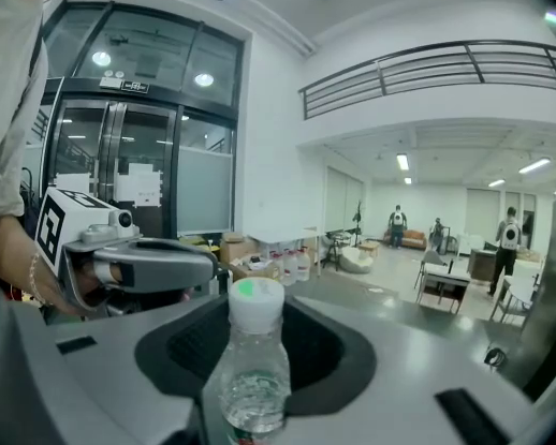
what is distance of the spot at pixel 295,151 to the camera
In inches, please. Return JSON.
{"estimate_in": 120.6}
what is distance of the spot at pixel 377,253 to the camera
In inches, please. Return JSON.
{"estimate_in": 189.3}
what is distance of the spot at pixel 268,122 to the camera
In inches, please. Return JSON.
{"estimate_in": 98.9}
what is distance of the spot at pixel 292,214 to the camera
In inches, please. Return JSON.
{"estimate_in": 126.7}
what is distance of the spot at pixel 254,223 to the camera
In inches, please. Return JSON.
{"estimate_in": 101.1}
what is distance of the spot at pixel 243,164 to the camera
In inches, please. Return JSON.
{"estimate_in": 91.3}
